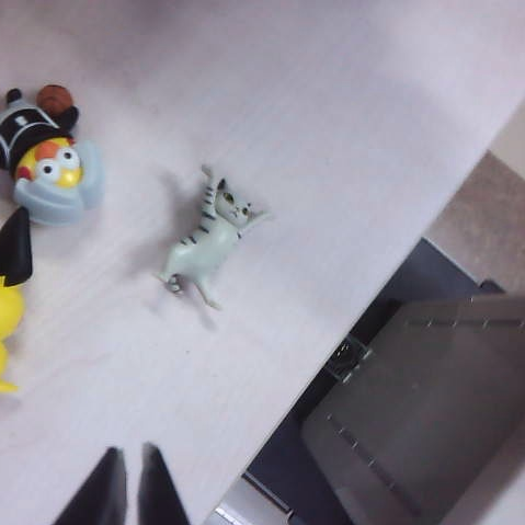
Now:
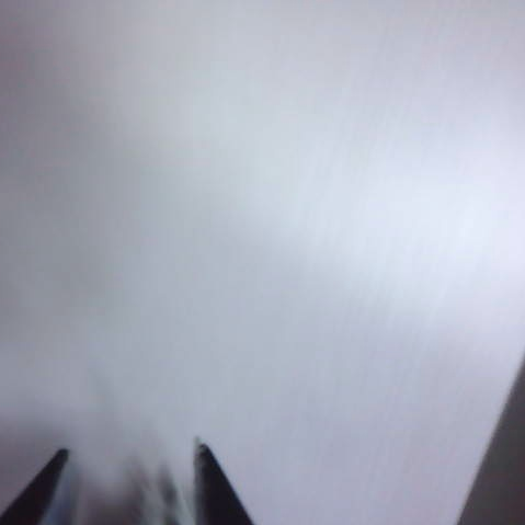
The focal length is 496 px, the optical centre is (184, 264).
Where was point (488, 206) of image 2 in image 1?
[460, 82]
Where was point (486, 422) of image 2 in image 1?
[433, 214]
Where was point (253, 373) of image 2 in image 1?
[300, 139]
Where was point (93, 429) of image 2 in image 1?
[205, 142]
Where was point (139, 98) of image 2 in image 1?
out of view
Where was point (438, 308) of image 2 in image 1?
[418, 134]
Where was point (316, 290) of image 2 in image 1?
[347, 102]
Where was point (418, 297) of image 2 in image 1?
[406, 123]
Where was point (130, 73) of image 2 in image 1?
out of view
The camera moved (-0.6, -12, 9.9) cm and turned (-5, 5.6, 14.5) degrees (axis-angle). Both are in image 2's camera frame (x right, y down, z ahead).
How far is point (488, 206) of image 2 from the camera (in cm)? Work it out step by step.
Same point in image 1: (460, 82)
Lens distortion: small
With the camera's turn undone = (460, 82) rotated by (5, -5.6, -14.5) degrees = (351, -17)
Shift in y = -17 − 206 = -223 px
Pixels from centre = -17 − 264 = -281 px
Depth = (focal length × move down − pixels from centre × move ahead) / shift = (496 × (-12) − (-281) × 9.9) / (-223) = (-5952 − (-2781.9)) / (-223) = -3170.1 / (-223) = 14.2 cm
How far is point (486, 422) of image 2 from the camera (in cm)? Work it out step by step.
Same point in image 1: (433, 214)
Lens distortion: small
With the camera's turn undone = (433, 214) rotated by (5, -5.6, -14.5) degrees = (354, 119)
Shift in y = 119 − 422 = -303 px
Pixels from centre = 119 − 264 = -145 px
Depth = (focal length × move down − pixels from centre × move ahead) / shift = (496 × (-12) − (-145) × 9.9) / (-303) = (-5952 − (-1435.5)) / (-303) = -4516.5 / (-303) = 14.9 cm
